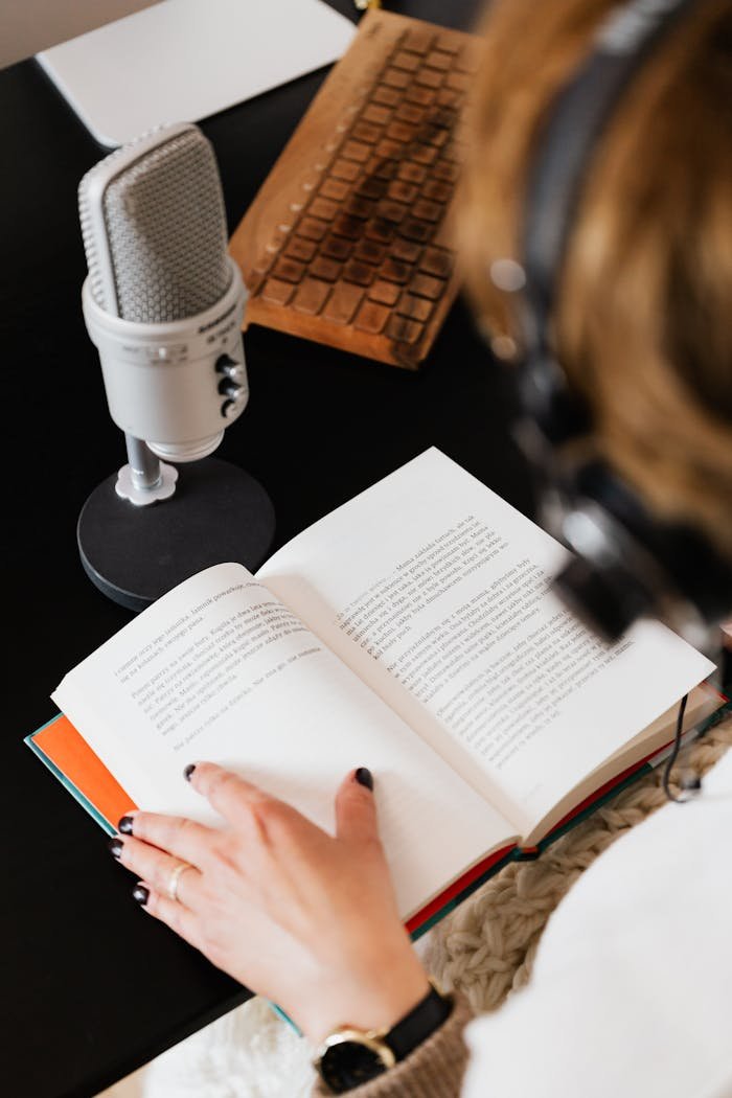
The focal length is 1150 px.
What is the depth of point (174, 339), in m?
0.699
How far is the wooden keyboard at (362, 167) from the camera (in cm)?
99.7
